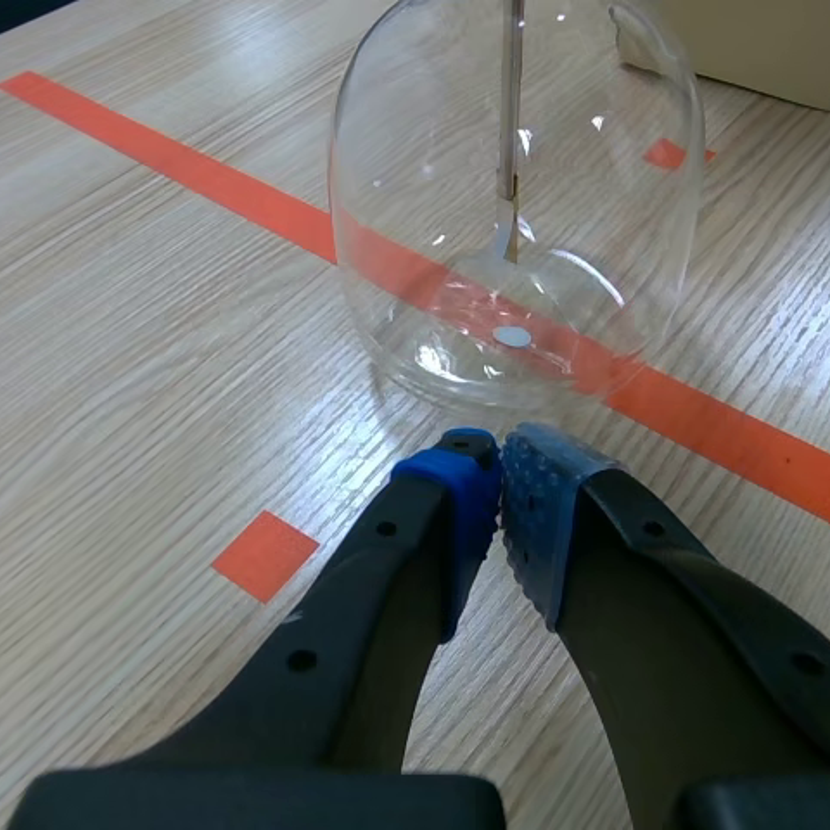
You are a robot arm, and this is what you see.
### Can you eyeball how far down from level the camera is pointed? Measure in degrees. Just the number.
51

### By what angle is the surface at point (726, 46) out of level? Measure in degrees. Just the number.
86

